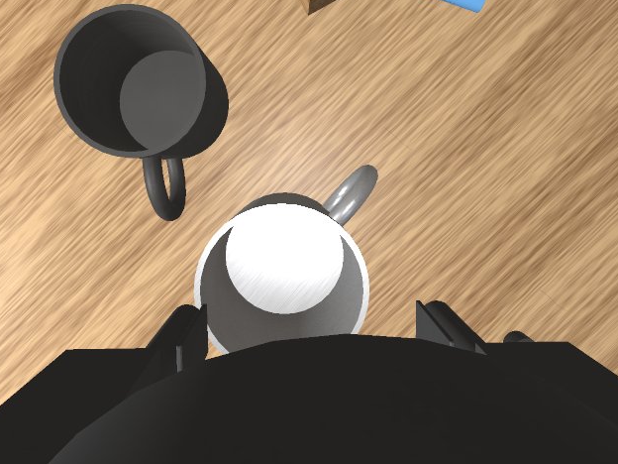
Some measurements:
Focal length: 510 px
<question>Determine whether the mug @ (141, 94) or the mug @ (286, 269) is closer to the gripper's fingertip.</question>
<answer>The mug @ (286, 269).</answer>
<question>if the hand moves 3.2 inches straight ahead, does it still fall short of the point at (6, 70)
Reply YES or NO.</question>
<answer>YES.</answer>
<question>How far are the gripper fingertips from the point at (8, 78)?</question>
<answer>11.7 inches.</answer>
